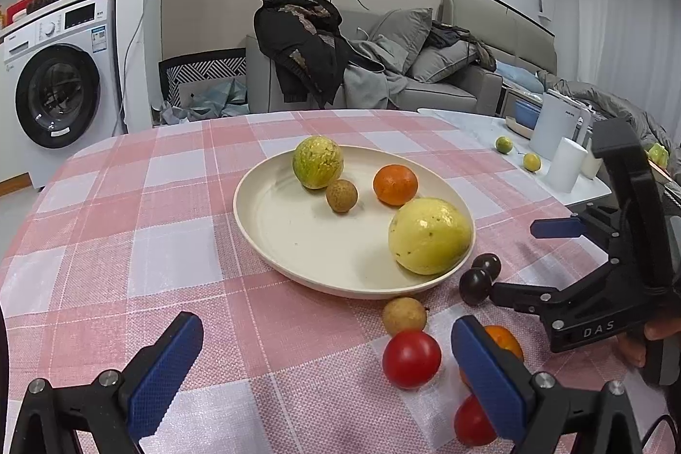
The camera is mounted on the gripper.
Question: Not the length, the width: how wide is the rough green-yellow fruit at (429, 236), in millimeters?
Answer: Approximately 61mm

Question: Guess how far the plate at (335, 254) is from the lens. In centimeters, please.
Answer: Approximately 25.6cm

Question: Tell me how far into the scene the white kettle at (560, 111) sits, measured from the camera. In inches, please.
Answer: Approximately 30.3in

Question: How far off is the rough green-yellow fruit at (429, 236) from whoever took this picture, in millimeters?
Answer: Approximately 205mm

